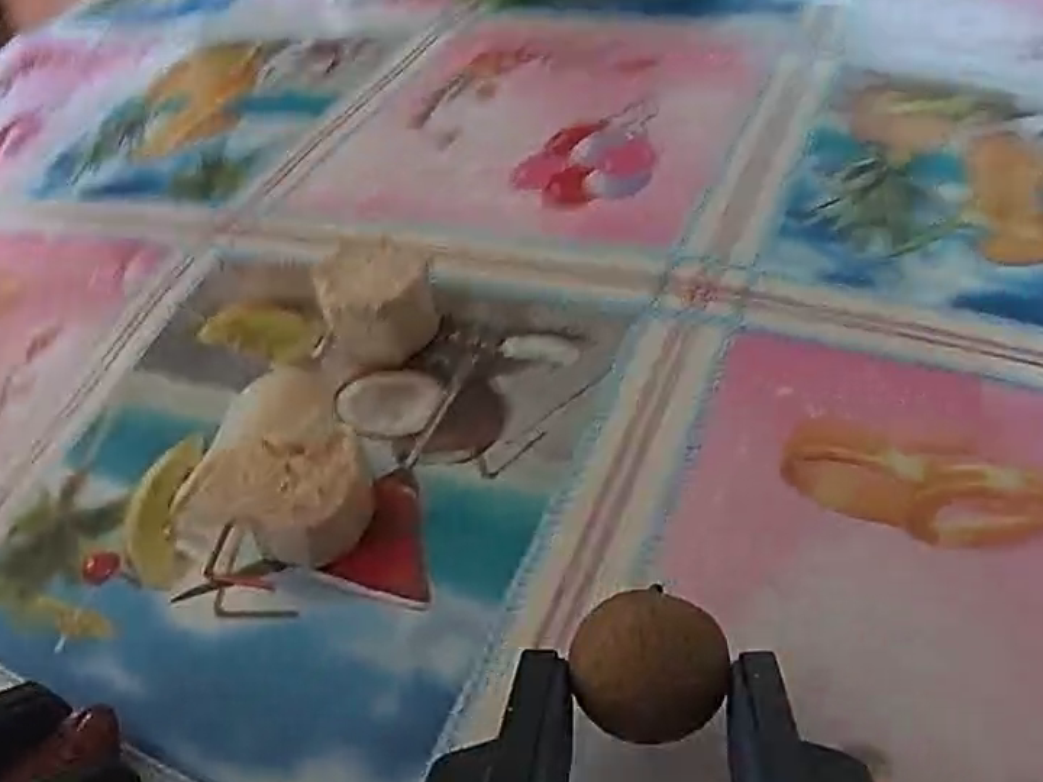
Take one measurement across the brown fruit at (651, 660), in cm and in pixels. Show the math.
True size ≈ 2.1 cm
Edges: (614, 736), (682, 600)
Apparent size = sqrt((682 - 614)^2 + (736 - 600)^2) = 152 px
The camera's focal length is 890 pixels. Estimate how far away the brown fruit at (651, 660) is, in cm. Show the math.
Distance = focal length * true size / apparent size = 890 * 2.1 / 152 = 12.3 cm
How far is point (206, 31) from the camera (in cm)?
35.1
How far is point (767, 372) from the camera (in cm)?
18.1
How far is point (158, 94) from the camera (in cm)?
30.9
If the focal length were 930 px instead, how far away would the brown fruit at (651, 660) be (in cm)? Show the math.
Distance = focal length * true size / apparent size = 930 * 2.1 / 152 = 12.8 cm
